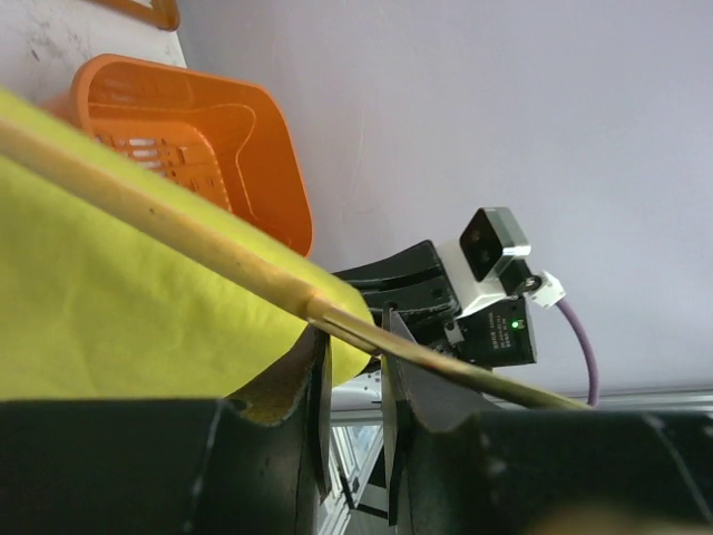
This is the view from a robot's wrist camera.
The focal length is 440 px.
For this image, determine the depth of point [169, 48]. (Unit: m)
Estimated at 0.726 metres.

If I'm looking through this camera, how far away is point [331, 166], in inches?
That's 31.6 inches.

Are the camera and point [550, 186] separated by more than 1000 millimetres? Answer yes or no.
no

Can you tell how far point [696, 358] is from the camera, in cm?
The depth is 69.4 centimetres.

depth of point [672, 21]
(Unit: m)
0.598 metres, roughly.

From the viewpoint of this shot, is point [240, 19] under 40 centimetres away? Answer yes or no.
no

